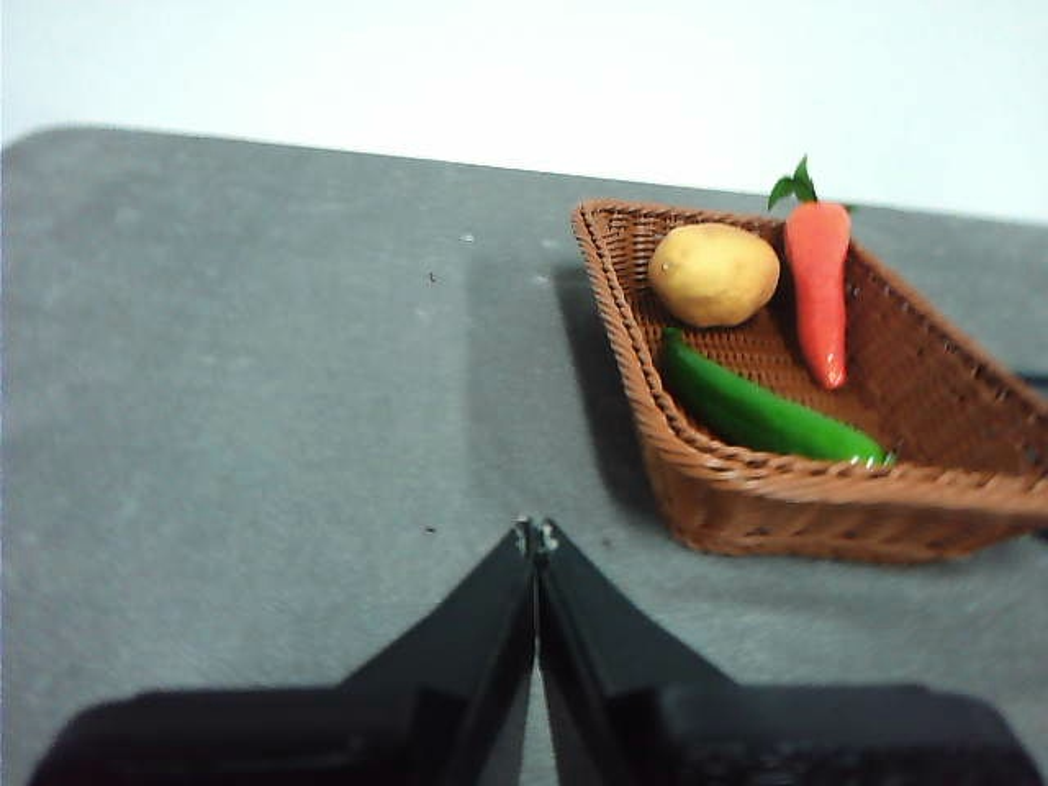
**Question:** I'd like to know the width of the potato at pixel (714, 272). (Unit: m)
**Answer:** 0.080m

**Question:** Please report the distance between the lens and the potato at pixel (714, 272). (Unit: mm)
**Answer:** 427mm

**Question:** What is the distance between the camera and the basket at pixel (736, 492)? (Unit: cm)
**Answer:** 25.9cm

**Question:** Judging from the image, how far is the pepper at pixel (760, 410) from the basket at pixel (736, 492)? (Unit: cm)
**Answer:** 9.3cm

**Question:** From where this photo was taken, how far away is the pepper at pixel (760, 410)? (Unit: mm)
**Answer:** 342mm

